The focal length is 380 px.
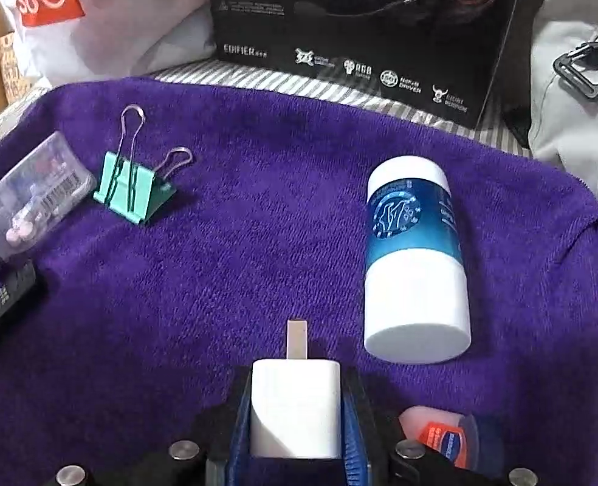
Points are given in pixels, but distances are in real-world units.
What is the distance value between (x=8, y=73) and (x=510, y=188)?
33.17 inches

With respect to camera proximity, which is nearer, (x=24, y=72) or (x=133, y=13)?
(x=133, y=13)

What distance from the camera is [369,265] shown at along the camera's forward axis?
12.7cm

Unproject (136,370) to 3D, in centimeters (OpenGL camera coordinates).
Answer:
(-6.2, -4.7, -12.6)

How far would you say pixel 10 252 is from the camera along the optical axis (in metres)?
0.151

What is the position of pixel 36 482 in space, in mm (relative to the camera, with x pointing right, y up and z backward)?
(-102, -89, -95)

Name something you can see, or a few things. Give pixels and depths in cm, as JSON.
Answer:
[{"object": "white charger plug", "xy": [296, 409], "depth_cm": 9.4}, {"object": "small red tin", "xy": [450, 439], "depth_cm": 9.2}]

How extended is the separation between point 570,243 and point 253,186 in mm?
148

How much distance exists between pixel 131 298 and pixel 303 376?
0.086 metres

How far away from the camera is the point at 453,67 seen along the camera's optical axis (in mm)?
202

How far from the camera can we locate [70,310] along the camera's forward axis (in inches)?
5.58

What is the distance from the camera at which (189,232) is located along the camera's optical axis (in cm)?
16.5

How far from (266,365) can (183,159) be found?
0.134m

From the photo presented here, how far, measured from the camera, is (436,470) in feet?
0.209

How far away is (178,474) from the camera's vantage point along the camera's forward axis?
0.063 metres

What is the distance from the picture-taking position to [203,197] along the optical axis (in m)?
0.179

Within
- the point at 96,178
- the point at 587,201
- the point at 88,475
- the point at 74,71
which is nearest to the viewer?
the point at 88,475

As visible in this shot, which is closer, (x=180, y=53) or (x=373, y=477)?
(x=373, y=477)
